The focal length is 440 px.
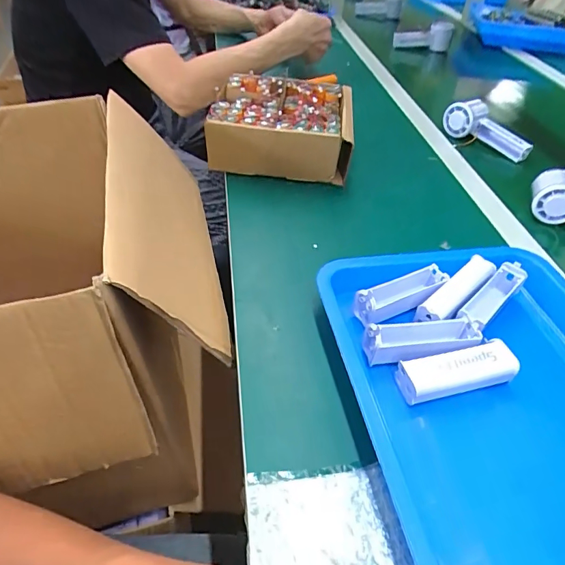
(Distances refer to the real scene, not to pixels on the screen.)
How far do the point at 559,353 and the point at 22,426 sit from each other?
50.8cm

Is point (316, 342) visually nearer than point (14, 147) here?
Yes

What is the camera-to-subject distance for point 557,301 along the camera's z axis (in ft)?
1.556

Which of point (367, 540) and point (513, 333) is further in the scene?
point (513, 333)

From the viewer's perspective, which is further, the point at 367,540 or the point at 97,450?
the point at 97,450

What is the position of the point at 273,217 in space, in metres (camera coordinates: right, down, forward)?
(-0.011, -0.085, 0.577)

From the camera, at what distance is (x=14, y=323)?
0.301 m

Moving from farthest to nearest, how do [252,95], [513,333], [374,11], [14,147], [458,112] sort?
[374,11]
[458,112]
[252,95]
[14,147]
[513,333]

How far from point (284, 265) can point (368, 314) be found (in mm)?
120

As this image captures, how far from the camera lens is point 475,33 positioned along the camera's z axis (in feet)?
5.095

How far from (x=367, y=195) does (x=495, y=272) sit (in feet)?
0.667

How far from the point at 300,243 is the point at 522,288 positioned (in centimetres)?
25.0

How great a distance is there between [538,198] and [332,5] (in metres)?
1.228

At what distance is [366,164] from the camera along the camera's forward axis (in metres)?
0.619

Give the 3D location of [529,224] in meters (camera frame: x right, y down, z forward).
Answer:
(0.354, -0.083, 0.632)

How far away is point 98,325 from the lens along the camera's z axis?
31.9 centimetres

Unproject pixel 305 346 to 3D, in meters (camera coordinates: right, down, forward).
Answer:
(0.022, 0.061, 0.419)

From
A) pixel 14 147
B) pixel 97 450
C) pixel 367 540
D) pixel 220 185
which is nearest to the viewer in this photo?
pixel 367 540

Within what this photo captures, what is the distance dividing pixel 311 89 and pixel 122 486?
0.620 metres

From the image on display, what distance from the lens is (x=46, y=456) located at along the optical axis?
1.179 ft

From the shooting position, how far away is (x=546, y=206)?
23.84 inches

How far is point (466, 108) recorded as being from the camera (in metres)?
0.784

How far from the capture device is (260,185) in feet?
2.065
